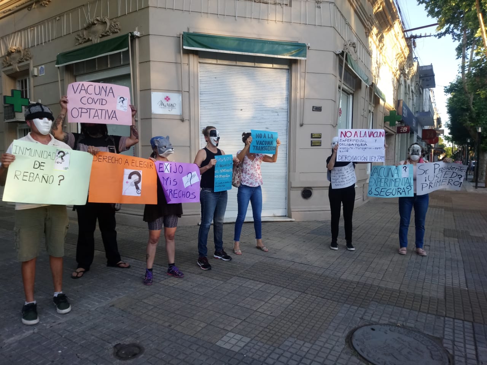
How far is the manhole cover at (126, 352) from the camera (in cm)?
285.0
